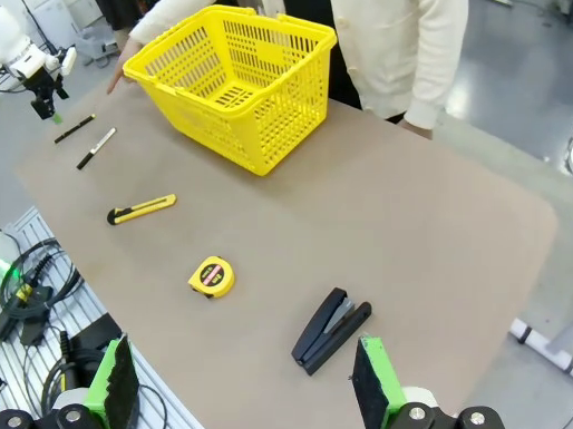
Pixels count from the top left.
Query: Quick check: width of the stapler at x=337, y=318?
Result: 51 mm
